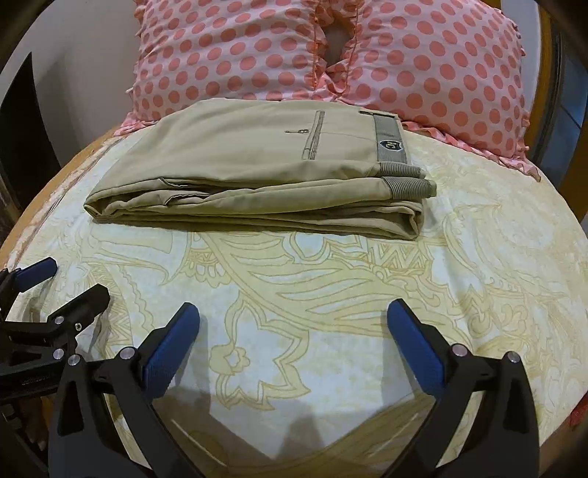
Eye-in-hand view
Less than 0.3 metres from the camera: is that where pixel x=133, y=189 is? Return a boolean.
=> True
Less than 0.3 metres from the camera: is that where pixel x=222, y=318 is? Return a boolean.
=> True
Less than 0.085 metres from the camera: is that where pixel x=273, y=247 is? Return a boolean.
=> False
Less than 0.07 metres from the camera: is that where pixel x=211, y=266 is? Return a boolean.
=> False
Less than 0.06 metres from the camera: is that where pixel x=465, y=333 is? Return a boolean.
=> False
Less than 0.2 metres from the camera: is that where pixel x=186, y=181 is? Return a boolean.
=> True
